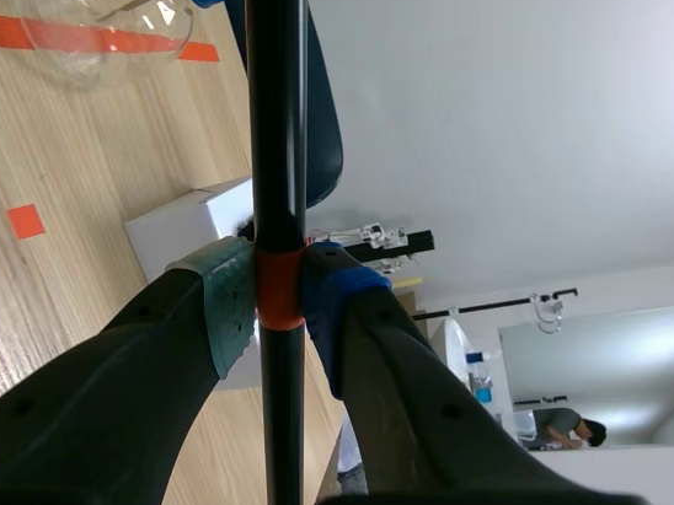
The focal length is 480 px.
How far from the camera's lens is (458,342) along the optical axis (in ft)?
7.678

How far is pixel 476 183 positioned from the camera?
5.833 ft

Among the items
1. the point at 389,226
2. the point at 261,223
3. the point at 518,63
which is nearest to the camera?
the point at 261,223

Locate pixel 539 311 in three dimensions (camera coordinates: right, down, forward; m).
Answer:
(0.977, 0.285, 2.349)

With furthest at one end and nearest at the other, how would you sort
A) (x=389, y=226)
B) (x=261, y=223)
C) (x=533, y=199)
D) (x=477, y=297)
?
1. (x=477, y=297)
2. (x=389, y=226)
3. (x=533, y=199)
4. (x=261, y=223)

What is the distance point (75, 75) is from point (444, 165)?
1498 mm

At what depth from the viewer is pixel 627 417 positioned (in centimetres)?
283.1

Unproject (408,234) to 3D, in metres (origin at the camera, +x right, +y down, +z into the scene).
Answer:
(0.303, -0.079, 2.052)

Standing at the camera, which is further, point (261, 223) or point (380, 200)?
point (380, 200)

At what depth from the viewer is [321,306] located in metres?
0.107

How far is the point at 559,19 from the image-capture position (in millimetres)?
1236

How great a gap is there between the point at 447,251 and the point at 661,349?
4.096 feet

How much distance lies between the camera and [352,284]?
0.100m

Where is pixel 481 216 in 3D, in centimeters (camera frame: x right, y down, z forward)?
(58.3, -14.5, 195.7)

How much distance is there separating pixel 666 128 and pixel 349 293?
1.779 meters

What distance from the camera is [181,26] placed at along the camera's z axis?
32.8 centimetres

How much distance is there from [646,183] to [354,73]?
113.1 centimetres

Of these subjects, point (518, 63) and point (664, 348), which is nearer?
point (518, 63)

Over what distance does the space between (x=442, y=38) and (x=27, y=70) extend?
1214mm

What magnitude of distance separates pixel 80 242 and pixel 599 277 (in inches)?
96.33

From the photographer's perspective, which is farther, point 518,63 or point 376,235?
point 376,235

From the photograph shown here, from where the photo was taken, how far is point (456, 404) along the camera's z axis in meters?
0.068

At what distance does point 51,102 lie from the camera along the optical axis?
0.317m
